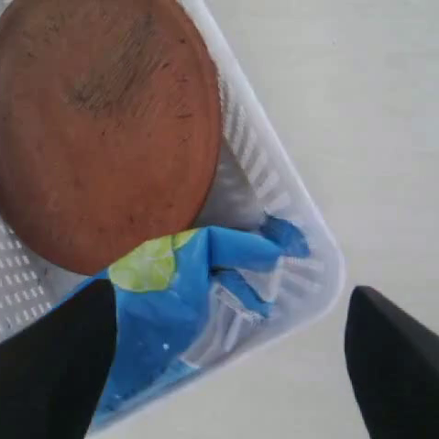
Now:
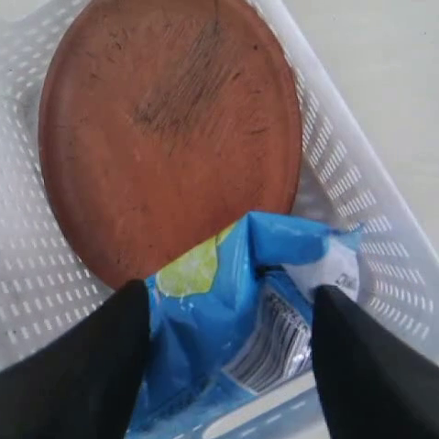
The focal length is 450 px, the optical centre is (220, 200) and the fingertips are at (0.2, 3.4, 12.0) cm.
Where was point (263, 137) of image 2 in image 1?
[188, 122]
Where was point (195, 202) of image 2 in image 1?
[126, 178]
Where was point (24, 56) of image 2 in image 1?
out of view
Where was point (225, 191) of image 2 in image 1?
[154, 169]
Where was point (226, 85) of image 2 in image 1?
[156, 73]
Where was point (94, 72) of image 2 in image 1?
[31, 52]
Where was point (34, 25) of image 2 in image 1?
out of view
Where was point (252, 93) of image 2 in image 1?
[179, 82]
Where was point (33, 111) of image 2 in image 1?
out of view
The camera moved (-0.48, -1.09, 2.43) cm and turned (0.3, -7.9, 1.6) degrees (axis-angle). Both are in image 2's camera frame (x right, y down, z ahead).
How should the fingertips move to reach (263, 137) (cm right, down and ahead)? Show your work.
Match in image 1: (188, 122)
Lens distortion: small
With the camera's turn undone = (188, 122) rotated by (-0.3, 7.9, -1.6) degrees = (248, 125)
Shift in x = 248 - 263 = -15 px
Pixels from centre = 248 - 220 = 28 px
Depth = (focal length * move right - pixels from centre * move ahead) / shift = (450 * (-0.48) - 28 * 2.43) / (-15) = (-216 - 68.04) / (-15) = -284.04 / (-15) = 18.9 cm
Right of the camera = (x - centre x) * depth / focal length = (263 - 220) * 18.9 / 450 = 1.8 cm
Down from the camera = (y - centre y) * depth / focal length = (137 - 200) * 18.9 / 450 = -2.6 cm
Offset = (right, down, depth) - fingertips = (1.8, -2.6, 18.9) - (0.2, 3.4, 12.0) = (1.6, -6.0, 6.9) cm
Between the fingers? no
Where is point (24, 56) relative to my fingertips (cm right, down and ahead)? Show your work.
Match in image 1: out of view, so can't triangulate
Estimated depth: about 22.4 cm
Right of the camera = (x - centre x) * depth / focal length = (24 - 220) * 22.4 / 450 = -9.8 cm
Down from the camera = (y - centre y) * depth / focal length = (56 - 200) * 22.4 / 450 = -7.2 cm
Offset = (right, down, depth) - fingertips = (-9.8, -7.2, 22.4) - (0.2, 3.4, 12.0) = (-10.0, -10.6, 10.4) cm
Between the fingers? no
